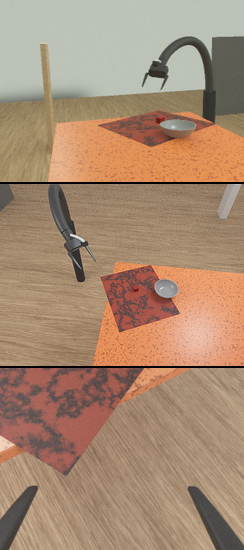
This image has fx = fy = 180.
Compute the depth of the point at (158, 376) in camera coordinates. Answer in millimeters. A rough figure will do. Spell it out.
Three hundred nineteen millimetres.
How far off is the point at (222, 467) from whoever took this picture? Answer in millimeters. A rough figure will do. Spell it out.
One thousand sixty-eight millimetres.
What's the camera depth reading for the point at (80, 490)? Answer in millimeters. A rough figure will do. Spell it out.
Eight hundred ninety-six millimetres.
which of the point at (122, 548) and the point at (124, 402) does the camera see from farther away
The point at (124, 402).
